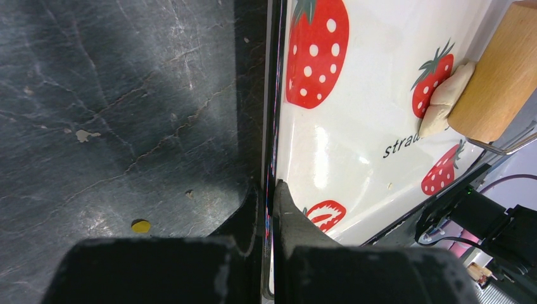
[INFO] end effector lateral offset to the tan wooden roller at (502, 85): Right: 17 centimetres.
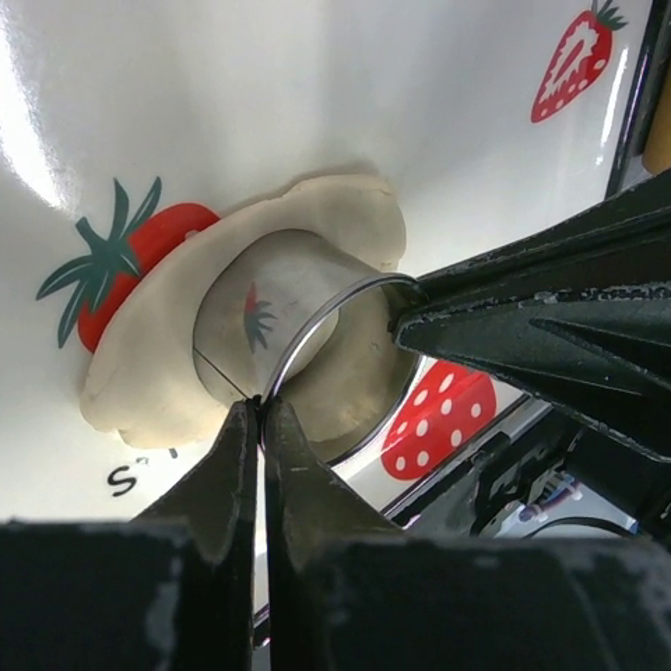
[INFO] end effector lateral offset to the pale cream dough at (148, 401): Left: 3 centimetres.
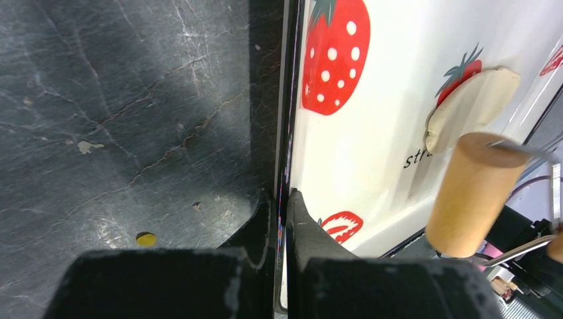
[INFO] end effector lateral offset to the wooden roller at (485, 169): Right: 12 centimetres.
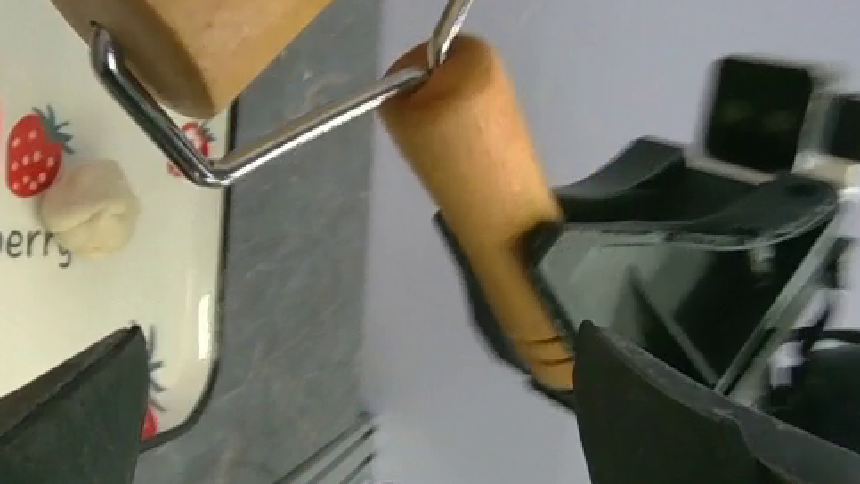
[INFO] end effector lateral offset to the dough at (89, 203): Left: 11 centimetres.
